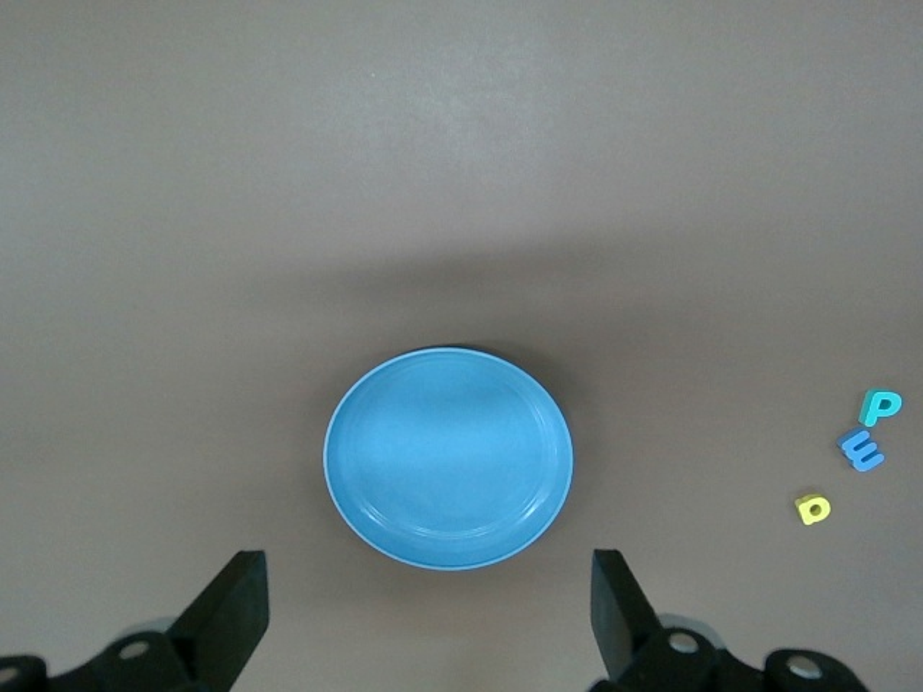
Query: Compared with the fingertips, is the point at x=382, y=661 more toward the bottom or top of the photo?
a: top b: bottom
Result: b
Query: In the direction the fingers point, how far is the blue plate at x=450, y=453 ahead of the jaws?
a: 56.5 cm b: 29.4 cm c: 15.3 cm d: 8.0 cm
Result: b
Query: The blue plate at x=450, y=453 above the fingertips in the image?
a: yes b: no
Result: a
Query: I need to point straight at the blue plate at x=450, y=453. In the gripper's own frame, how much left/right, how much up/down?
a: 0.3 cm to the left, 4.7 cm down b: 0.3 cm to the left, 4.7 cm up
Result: a
